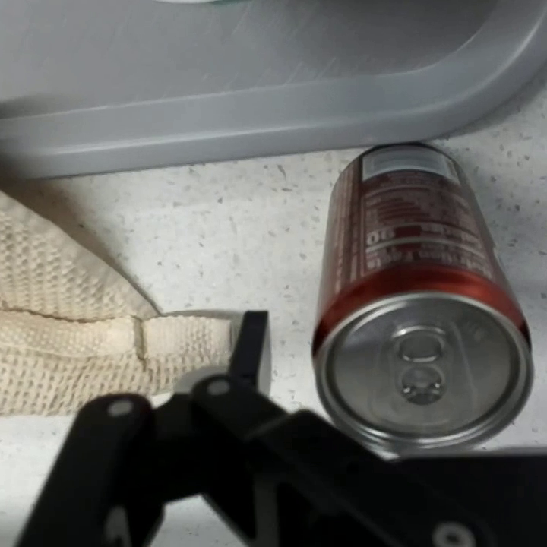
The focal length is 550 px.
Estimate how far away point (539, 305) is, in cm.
24.9
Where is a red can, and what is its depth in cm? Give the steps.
Pixel: (422, 363)
Edge pixels: (318, 309), (509, 285)
Size in pixels = √((509 - 318)² + (309 - 285)²) = 193 px
Actual size ≈ 4.9 cm
Depth = focal length × actual size / size in pixels = 550 × 4.9 / 193 = 14.0 cm
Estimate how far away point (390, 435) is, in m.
0.153
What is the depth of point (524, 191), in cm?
22.1
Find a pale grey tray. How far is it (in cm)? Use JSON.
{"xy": [88, 86], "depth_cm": 20.8}
